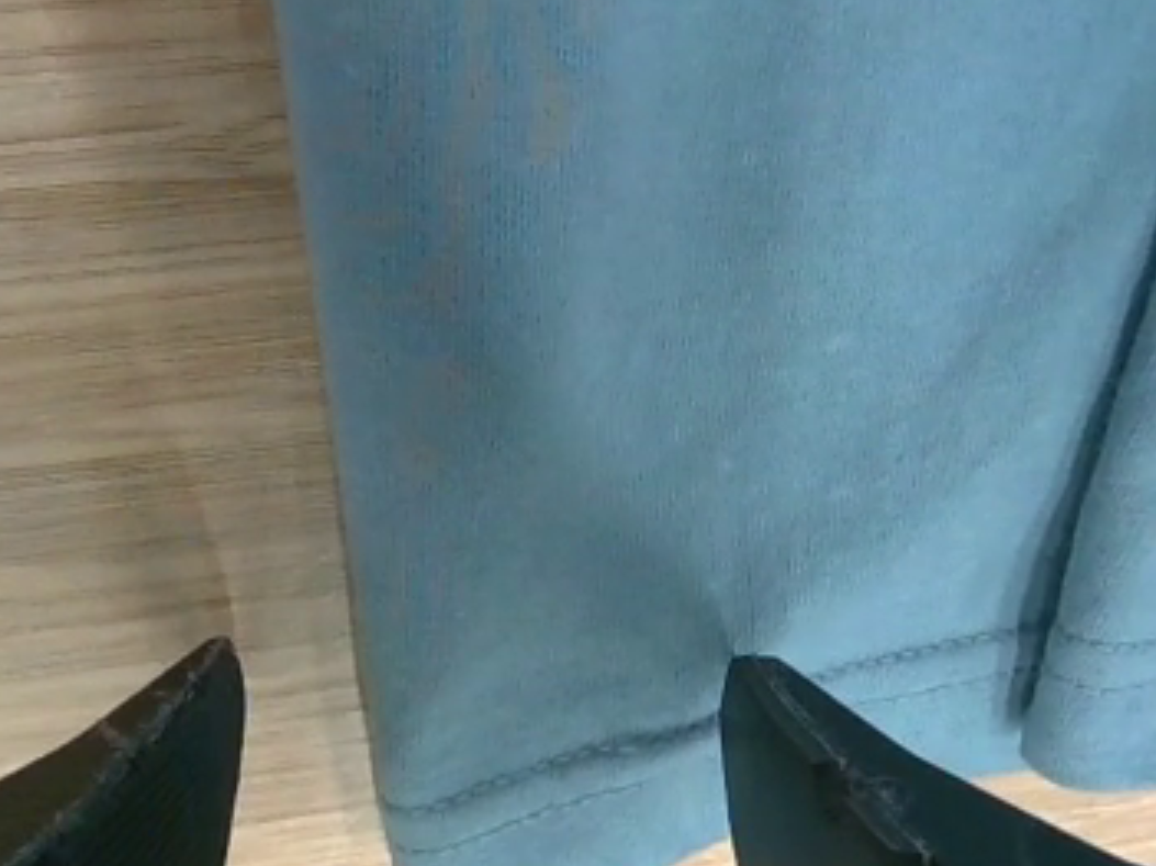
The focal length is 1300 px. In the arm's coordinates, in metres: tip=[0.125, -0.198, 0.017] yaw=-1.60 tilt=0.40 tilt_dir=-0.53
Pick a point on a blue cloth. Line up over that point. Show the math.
Blue cloth: pixel (936, 209)
Where the gripper would land: (491, 685)
Offset right in the image ≈ 0.048 m
Offset up in the image ≈ 0.052 m
Image right, in the arm's axes = (cos(yaw), sin(yaw)) = (cos(-1.60), sin(-1.60)) = (-0.029, -1.000)
Image up, in the arm's axes = (-sin(yaw), cos(yaw)) = (1.000, -0.029)
Move = offset right × image right + offset up × image up = 0.048 × (-0.029, -1.000) + 0.052 × (1.000, -0.029) = (0.051, -0.050) m
Target = tip + move = (0.125, -0.198) + (0.051, -0.050) = (0.176, -0.248) m
Length of the move = √(0.051² + (-0.050)²) = 0.071 m
Lined up already (within 0.02 m)? 0.071 ≥ 0.02, so no
